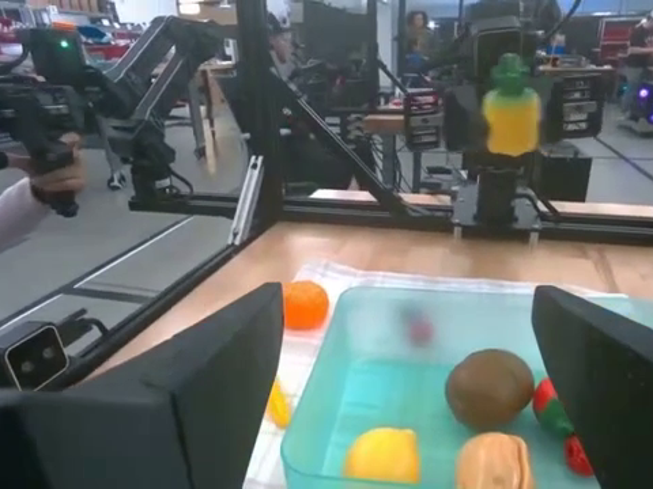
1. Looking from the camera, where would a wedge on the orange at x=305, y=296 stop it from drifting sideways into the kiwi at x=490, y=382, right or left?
right
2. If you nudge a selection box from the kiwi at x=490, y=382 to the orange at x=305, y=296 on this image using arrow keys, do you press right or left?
left
